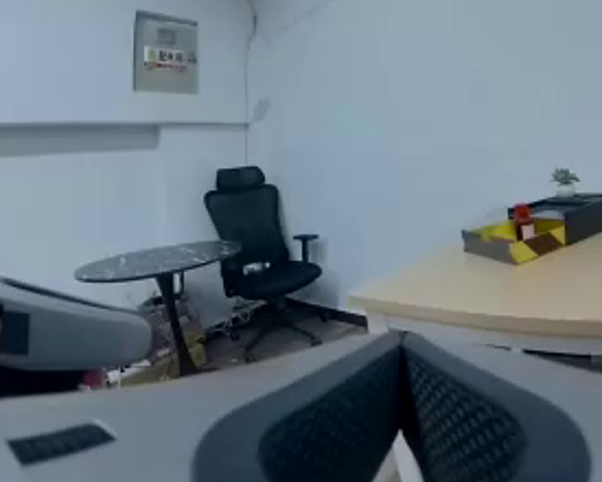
### How far away does point <572, 90> sit from the point where this was shot, in m? Tell me briefly.
Around 0.927 metres.

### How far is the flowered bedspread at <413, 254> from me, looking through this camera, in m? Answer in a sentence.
I don't see the flowered bedspread anywhere in the frame.

### What's the additional depth of point <307, 310> compared with point <583, 167>, in m? Tell me briefly.
About 1.598 metres further away.

### Find any box. Give the pixel, then the depth in m.
<548, 228>, 0.636 metres

